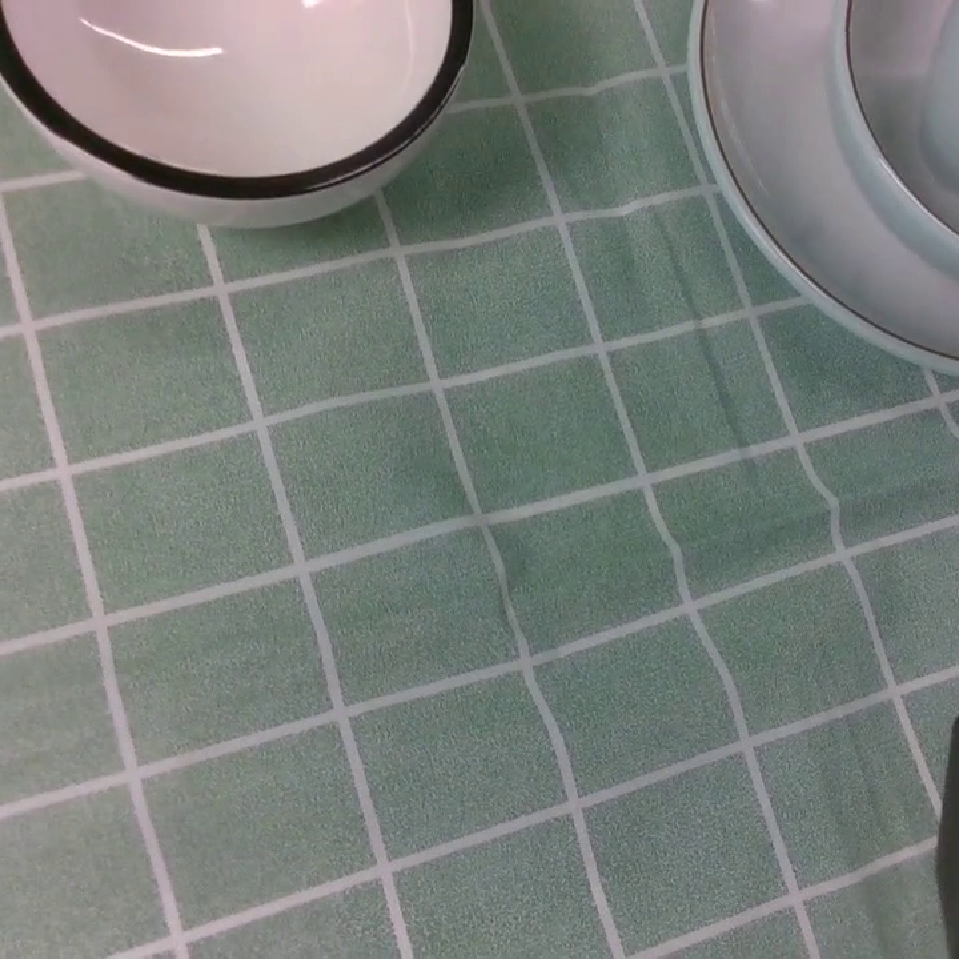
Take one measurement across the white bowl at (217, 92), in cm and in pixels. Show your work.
True size ~ 9.1 cm
Edge pixels: (24, 114), (441, 114)
Size in the image = 441 - 24 = 417 px
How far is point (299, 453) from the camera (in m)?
0.308
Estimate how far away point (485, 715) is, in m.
0.301
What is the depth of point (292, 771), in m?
0.287
